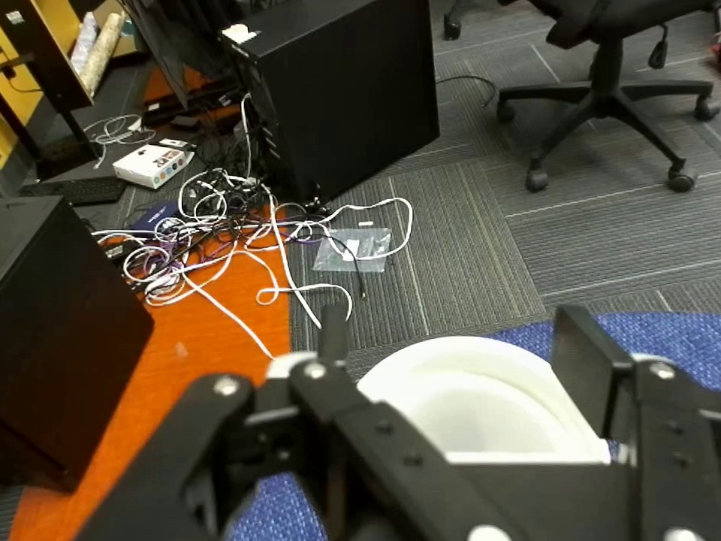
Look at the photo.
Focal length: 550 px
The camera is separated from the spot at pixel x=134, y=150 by 1.87 m.
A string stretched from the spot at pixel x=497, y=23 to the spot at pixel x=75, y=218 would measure 1.72 m.
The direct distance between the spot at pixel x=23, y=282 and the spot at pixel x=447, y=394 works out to 0.98 m.
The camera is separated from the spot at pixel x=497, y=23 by 2.11 m.
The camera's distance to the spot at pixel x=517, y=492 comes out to 0.09 m.
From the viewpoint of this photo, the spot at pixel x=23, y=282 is 0.95 m away.
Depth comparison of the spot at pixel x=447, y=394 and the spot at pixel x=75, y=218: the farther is the spot at pixel x=75, y=218.
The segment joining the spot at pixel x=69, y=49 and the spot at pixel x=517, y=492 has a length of 2.76 m.
